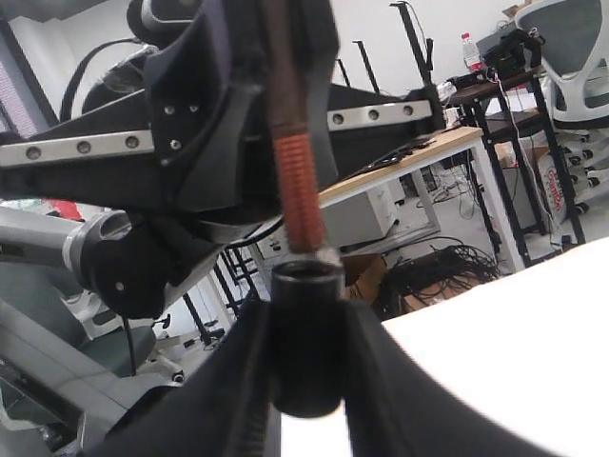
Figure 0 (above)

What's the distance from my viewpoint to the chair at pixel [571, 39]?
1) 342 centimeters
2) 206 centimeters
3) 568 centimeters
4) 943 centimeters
2)
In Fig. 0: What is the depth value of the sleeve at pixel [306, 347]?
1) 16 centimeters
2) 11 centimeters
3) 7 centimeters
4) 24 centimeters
2)
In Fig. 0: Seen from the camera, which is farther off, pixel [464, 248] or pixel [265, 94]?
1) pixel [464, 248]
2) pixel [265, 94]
1)
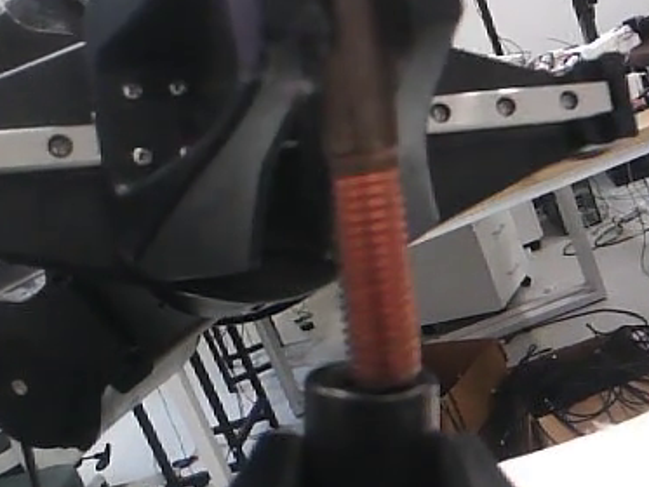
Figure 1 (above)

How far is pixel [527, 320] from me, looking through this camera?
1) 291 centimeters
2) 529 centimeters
1)
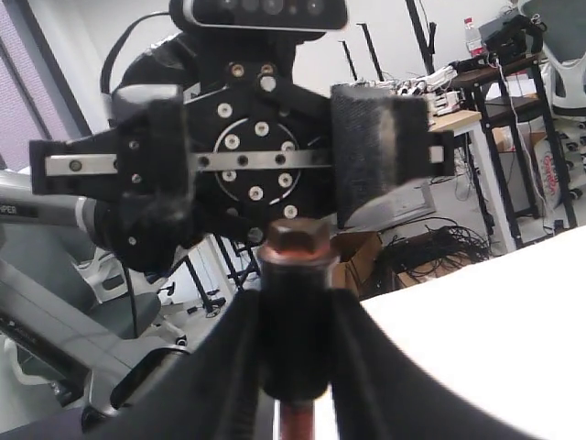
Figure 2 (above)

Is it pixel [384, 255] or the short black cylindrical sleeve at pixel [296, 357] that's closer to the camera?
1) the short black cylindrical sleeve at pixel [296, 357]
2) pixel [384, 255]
1)
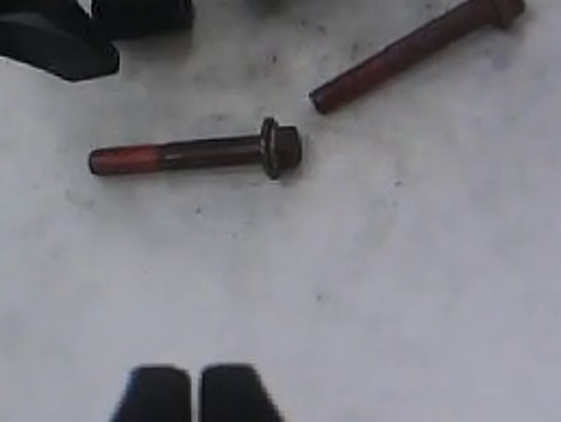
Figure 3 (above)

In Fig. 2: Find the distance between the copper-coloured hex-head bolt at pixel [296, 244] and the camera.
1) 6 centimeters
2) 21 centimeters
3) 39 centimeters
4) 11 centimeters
4)
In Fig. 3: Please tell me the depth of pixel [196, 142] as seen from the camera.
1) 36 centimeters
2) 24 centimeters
1)
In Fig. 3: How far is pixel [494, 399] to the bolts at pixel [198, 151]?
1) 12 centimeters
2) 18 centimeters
1)
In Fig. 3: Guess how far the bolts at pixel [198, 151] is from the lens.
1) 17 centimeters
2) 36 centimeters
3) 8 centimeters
2)
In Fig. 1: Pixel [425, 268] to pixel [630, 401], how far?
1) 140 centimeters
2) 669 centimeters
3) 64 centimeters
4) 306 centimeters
1)
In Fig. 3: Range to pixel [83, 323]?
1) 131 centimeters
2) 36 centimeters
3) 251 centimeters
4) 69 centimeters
2)
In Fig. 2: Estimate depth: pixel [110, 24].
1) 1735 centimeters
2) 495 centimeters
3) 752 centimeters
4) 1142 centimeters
2)
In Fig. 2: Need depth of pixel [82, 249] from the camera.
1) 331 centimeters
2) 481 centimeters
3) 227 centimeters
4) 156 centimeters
3)
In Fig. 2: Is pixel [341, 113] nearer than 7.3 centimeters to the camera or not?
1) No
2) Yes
1)
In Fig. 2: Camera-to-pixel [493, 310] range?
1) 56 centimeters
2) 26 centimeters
1)
